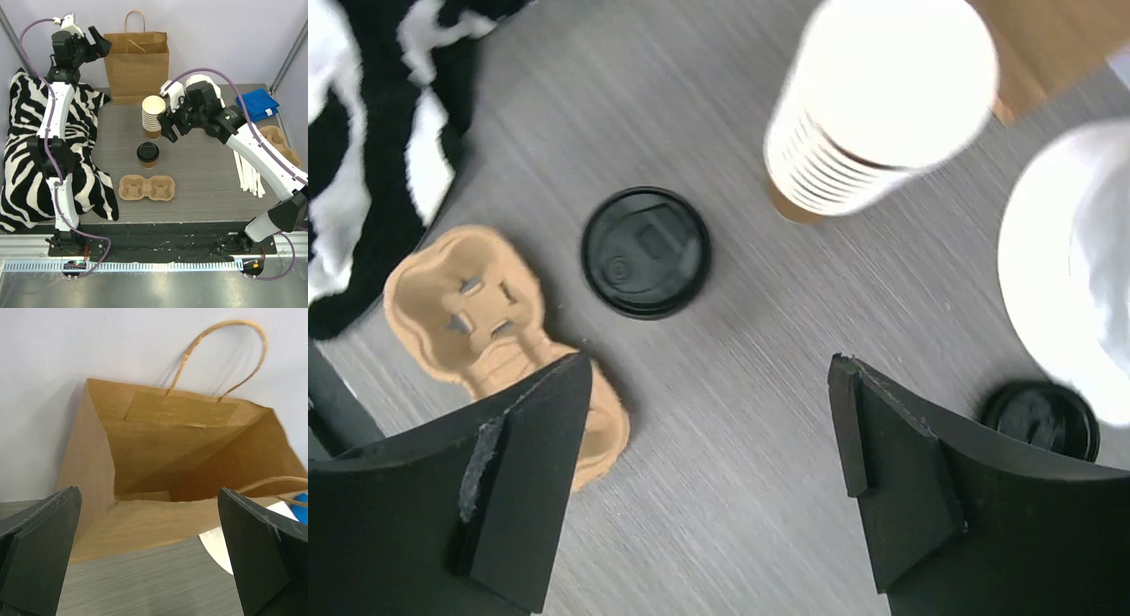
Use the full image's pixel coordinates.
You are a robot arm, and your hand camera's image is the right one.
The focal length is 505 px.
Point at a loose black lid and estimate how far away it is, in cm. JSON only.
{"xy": [1040, 417], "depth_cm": 41.4}
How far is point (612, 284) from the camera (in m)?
0.32
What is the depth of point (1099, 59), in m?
0.34
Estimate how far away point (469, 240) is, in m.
0.38
